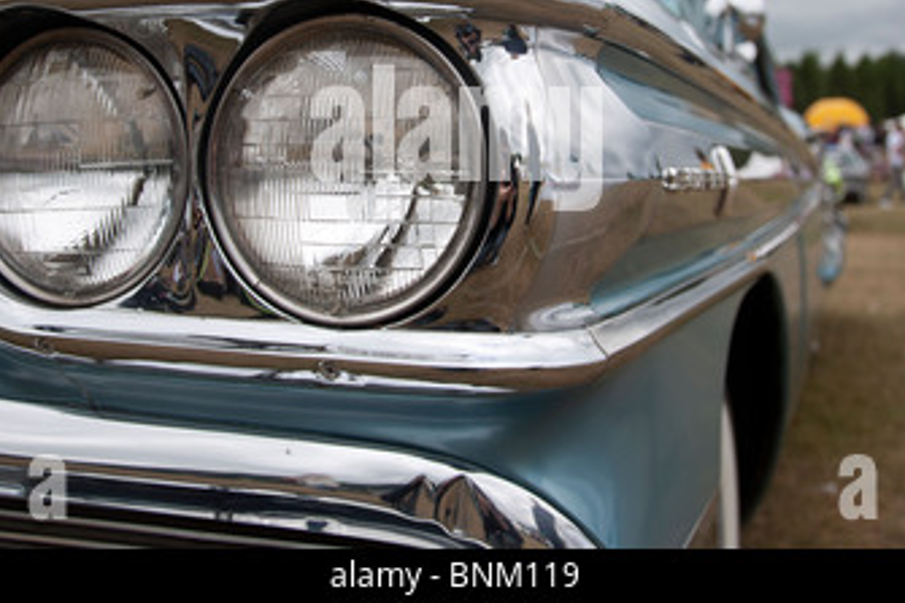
Prompt: How distant is the headlight lens located at (347, 171) from the chrome headlight bezel located at (349, 190) in m? Answer in JSON.
Response: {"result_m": 0.010}

Prompt: Width of the chrome headlight bezel located at (349, 190) please. Give it in m. Answer in JSON.
Response: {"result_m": 0.153}

Prompt: For a 0.2 m opening, is the headlight lens located at (347, 171) narrow enough? Answer in JSON.
Response: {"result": true}

